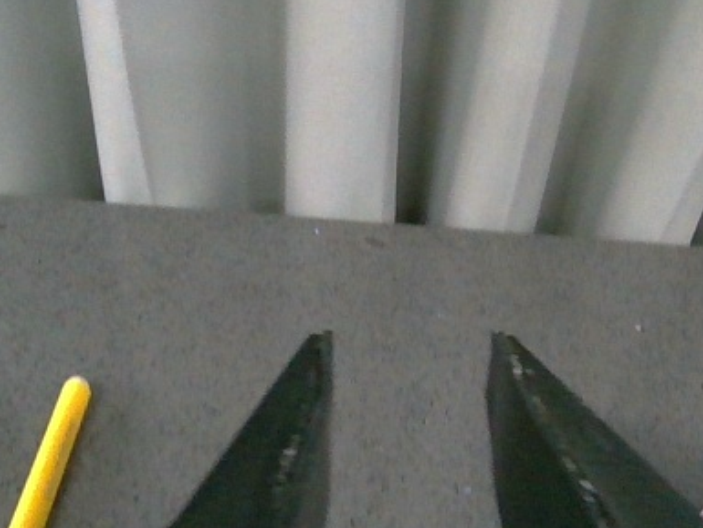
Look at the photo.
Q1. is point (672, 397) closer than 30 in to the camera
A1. yes

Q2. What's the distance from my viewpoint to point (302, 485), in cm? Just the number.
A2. 7.3

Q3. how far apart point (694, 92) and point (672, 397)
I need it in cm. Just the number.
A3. 20.7

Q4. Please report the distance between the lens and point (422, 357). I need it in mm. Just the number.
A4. 461

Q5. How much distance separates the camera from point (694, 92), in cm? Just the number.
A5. 49.5

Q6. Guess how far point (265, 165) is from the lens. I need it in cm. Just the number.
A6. 57.7

